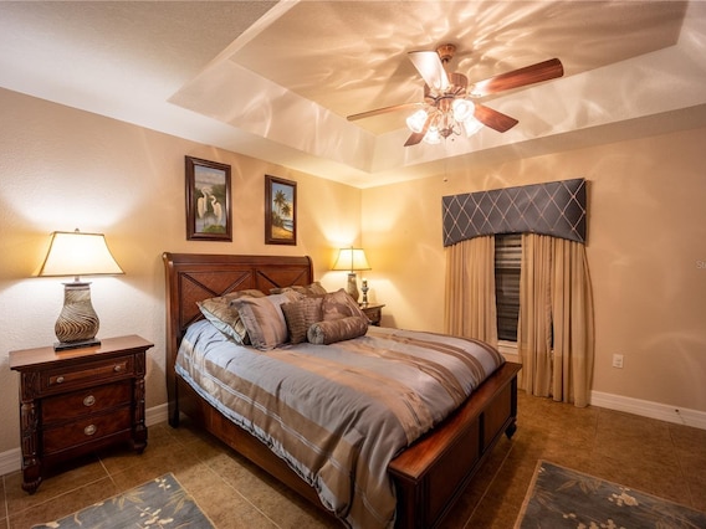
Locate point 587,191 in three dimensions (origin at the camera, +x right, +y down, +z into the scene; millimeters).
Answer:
(2237, -697, 3284)

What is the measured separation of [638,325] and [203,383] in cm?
371

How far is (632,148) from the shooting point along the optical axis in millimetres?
3093

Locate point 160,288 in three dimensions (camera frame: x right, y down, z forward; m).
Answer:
(-1.67, 0.21, 2.86)

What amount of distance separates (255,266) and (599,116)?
334 cm

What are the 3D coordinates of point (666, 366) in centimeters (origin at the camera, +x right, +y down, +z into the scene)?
(268, 88, 296)

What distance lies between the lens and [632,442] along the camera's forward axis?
2579 mm

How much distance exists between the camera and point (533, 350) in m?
3.49

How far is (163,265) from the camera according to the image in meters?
2.88

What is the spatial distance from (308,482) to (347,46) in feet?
8.84

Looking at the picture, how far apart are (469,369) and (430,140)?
1.66m

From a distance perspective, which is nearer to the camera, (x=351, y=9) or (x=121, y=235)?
(x=351, y=9)

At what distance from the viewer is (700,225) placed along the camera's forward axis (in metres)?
2.84

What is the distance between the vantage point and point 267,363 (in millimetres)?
2060

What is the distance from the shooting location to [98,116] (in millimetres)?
2532

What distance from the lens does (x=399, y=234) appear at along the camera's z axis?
462 centimetres

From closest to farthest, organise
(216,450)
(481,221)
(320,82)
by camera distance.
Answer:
(216,450)
(320,82)
(481,221)

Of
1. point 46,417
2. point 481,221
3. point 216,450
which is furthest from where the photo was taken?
point 481,221

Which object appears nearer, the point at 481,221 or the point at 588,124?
the point at 588,124

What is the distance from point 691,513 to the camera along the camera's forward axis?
1.85 m

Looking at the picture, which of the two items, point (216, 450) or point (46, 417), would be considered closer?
point (46, 417)

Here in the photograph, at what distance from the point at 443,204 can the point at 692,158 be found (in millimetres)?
2143

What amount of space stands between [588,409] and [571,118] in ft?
8.55
